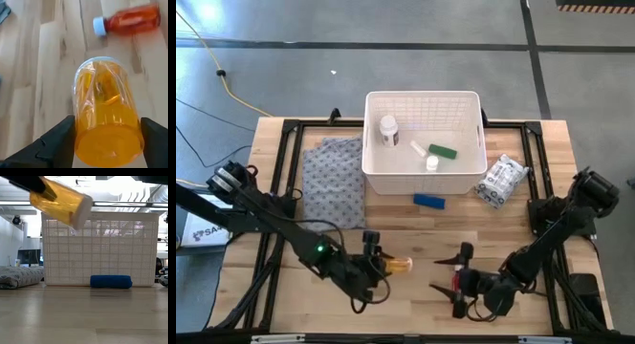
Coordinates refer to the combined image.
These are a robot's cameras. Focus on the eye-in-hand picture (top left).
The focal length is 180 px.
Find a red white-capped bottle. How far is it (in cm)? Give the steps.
Position in the image: (129, 20)
Opposite edges: (93, 30), (160, 15)
Size in the image = √((160 − 93)² + (30 − 15)²) = 69 px
Physical size ≈ 10.8 cm
Distance from the camera = focal length × physical size ÷ size in the image = 180 × 10.8 ÷ 69 = 28.2 cm
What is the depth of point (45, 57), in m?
0.336
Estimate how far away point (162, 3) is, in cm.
31.7
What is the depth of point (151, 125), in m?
0.094
